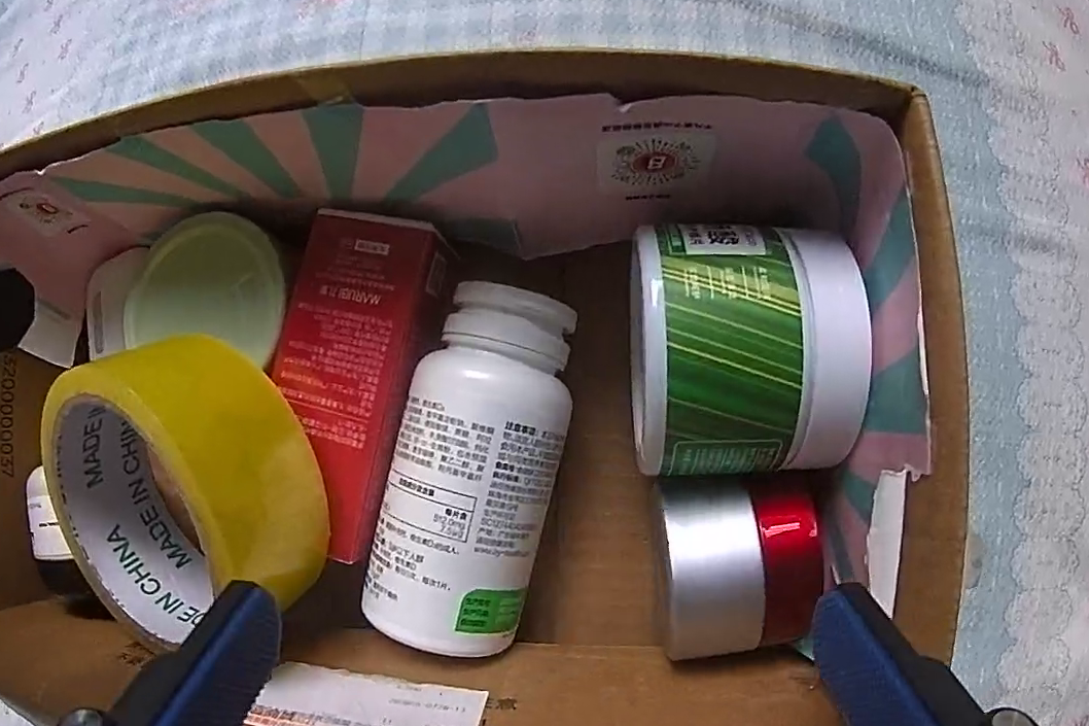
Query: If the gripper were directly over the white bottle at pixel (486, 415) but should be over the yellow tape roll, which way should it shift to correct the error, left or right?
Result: left
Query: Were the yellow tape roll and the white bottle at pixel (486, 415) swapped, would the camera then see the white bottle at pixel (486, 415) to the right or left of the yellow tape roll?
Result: left
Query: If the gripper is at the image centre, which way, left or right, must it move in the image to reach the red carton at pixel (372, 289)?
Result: left
